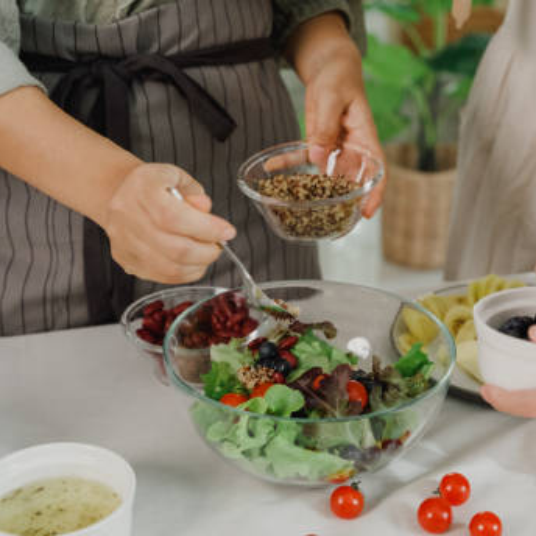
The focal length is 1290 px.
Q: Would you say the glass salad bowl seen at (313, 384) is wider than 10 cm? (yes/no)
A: Yes.
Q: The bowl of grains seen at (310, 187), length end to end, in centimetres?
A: Around 12.9 cm.
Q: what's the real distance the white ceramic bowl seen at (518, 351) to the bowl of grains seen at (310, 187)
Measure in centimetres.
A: Around 31.5 cm.
